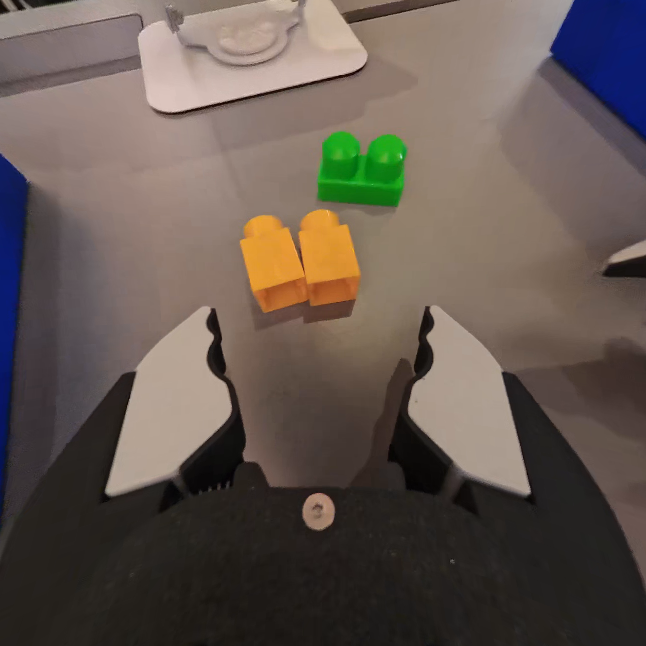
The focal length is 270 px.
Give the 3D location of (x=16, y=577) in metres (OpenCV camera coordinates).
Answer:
(-0.050, 0.042, 0.044)

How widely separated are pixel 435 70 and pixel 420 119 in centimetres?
7.8

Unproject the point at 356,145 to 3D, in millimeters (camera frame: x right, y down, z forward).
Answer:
(23, -121, 185)

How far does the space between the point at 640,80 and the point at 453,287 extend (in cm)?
24.4

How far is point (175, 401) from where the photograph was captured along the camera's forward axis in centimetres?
7.5

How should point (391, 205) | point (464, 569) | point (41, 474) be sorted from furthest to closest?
point (391, 205), point (41, 474), point (464, 569)

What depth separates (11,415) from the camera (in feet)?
0.528

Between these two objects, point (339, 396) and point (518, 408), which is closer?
point (518, 408)

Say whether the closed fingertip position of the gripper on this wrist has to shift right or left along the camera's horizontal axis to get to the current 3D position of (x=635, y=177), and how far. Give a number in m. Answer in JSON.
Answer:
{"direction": "right", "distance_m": 0.251}

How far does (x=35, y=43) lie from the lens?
310 mm

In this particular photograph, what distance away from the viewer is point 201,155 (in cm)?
23.9

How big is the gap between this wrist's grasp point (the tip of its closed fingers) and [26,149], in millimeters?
323

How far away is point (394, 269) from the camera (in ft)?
0.631

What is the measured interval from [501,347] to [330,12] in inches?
16.28

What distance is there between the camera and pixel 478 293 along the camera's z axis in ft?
0.602

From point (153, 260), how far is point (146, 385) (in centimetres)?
15.4

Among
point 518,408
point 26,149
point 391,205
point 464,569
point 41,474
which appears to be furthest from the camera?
point 26,149

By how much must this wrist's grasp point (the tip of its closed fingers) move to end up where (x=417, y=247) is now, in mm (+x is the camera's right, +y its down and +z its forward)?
(70, -45, 55)

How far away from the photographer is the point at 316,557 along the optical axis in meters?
0.043

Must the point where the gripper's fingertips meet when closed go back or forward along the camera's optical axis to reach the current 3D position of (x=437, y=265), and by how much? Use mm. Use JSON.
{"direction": "forward", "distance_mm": 49}

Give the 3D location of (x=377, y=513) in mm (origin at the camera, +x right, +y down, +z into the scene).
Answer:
(10, 34, 49)

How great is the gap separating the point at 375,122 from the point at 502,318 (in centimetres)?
20.7

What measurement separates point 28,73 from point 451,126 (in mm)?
442

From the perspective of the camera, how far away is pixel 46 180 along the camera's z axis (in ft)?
0.759

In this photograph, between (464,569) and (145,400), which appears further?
(145,400)

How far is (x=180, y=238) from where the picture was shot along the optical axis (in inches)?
8.13

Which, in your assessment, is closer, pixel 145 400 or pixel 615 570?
pixel 615 570
